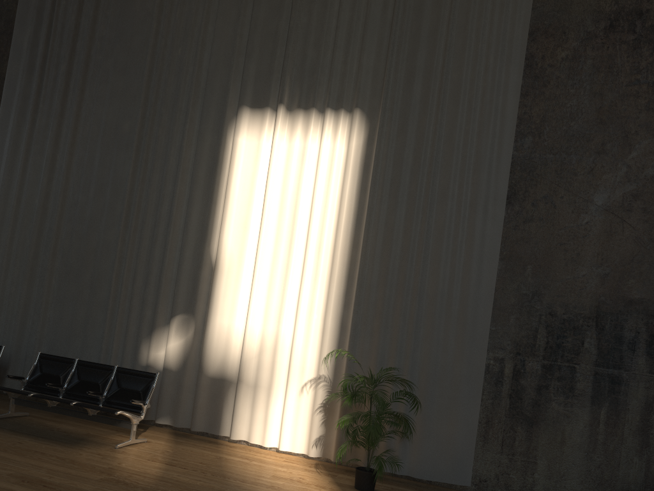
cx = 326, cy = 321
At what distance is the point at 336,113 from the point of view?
282 inches

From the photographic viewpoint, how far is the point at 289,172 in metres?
7.26

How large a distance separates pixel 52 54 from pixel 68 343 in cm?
441

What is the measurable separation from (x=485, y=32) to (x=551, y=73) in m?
0.93

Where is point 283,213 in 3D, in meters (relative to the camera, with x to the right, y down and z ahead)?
(-0.57, -1.40, 7.26)

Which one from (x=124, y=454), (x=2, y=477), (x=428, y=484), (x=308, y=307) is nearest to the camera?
(x=2, y=477)

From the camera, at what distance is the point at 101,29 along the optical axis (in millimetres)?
8299

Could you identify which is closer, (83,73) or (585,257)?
(585,257)

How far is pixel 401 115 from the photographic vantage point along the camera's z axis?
693 centimetres

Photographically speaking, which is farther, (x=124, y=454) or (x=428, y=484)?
(x=428, y=484)

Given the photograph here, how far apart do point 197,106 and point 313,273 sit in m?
2.96

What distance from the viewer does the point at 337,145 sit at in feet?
23.3

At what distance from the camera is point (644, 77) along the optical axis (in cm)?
630

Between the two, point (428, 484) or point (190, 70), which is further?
point (190, 70)

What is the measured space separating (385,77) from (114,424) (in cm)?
532

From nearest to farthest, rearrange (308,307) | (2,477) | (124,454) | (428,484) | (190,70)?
(2,477)
(124,454)
(428,484)
(308,307)
(190,70)

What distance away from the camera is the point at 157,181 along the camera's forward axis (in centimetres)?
786

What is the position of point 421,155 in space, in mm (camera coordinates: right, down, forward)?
(1144, -1998, 6771)

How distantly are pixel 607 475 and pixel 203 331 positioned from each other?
5.16 meters

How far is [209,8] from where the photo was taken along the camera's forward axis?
781 cm

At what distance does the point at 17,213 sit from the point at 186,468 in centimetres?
524

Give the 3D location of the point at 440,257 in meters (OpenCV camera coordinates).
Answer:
(1.34, -0.75, 6.62)

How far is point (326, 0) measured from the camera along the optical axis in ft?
23.9
